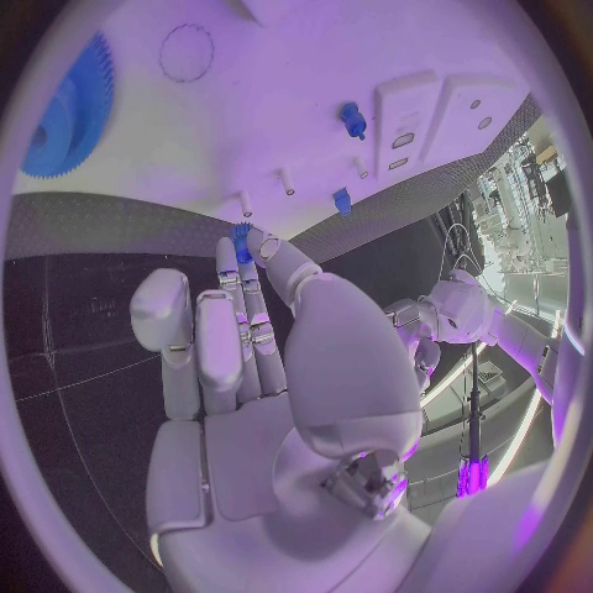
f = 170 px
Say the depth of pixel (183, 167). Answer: 8.6 centimeters
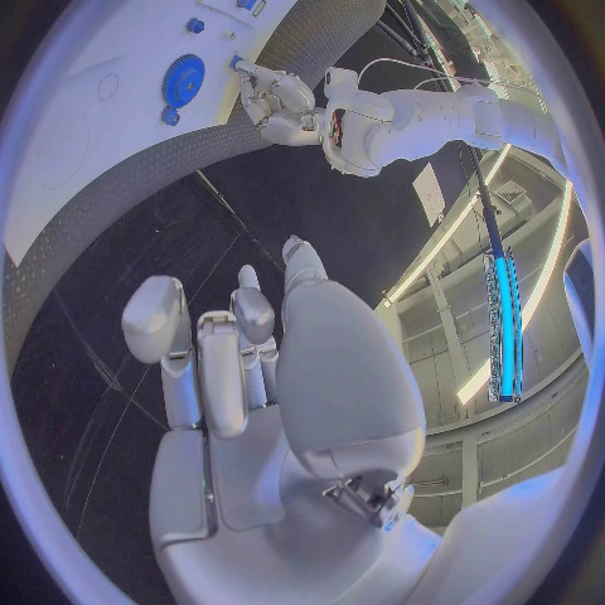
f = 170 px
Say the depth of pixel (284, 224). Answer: 89.1 centimeters
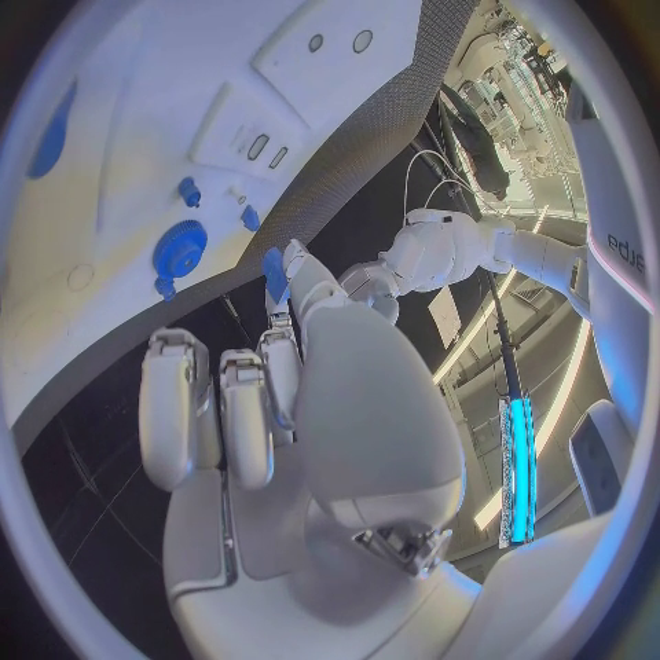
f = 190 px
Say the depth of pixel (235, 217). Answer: 20.8 centimeters
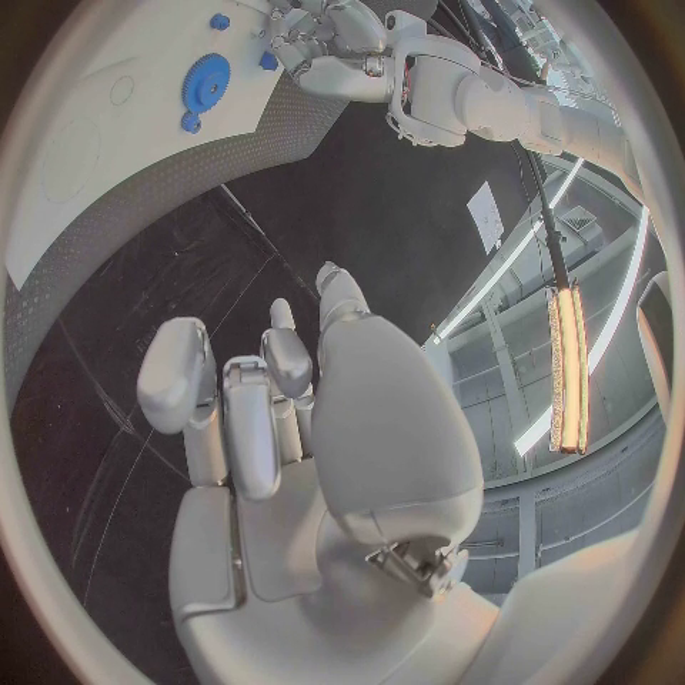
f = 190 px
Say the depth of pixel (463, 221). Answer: 85.0 centimeters
